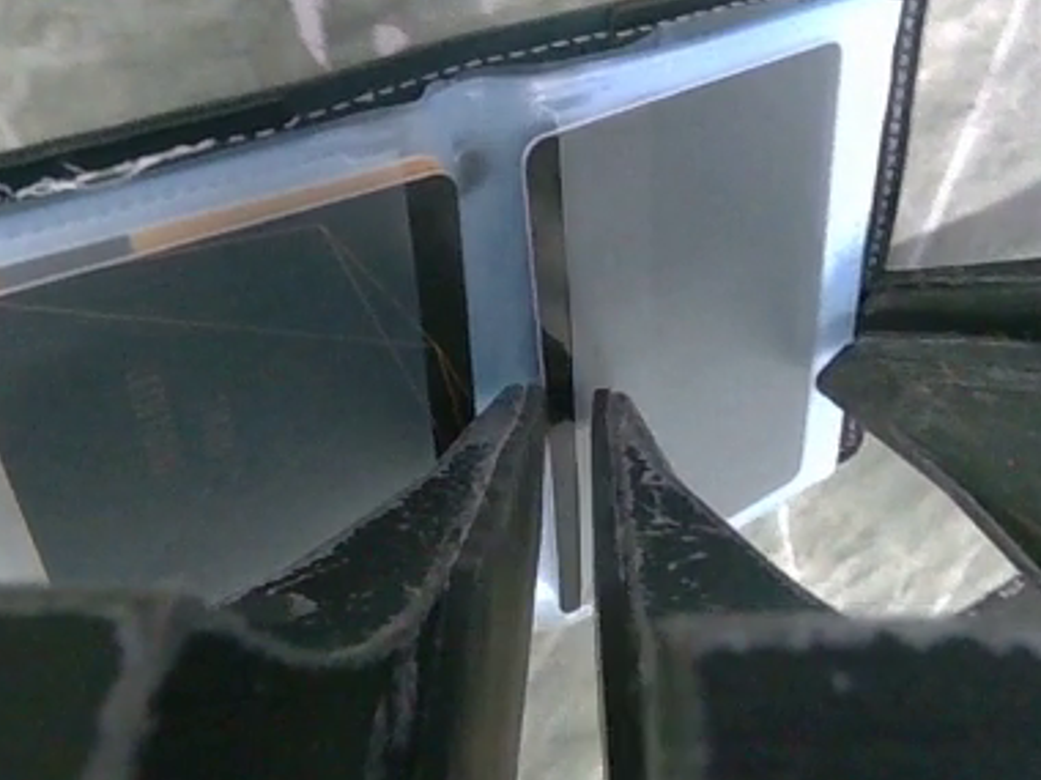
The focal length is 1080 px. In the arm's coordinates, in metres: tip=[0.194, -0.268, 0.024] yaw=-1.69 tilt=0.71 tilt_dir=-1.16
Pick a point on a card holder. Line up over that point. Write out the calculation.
Card holder: pixel (141, 351)
Going straight down, the gripper lands at: (587, 390)
Offset right in the picture: about -0.056 m
Offset up in the picture: about 0.028 m
Picture right, in the arm's axes = (cos(yaw), sin(yaw)) = (cos(-1.69), sin(-1.69)) = (-0.119, -0.993)
Picture up, in the arm's axes = (-sin(yaw), cos(yaw)) = (0.993, -0.119)
Move = offset right * picture right + offset up * picture up = -0.056 * (-0.119, -0.993) + 0.028 * (0.993, -0.119) = (0.034, 0.052) m
Goal = tip + move = (0.194, -0.268) + (0.034, 0.052) = (0.228, -0.216) m
Length of the move = sqrt(0.034^2 + 0.052^2) = 0.062 m
Lined up to begin with (within 0.02 m)? 0.062 >= 0.02, so no
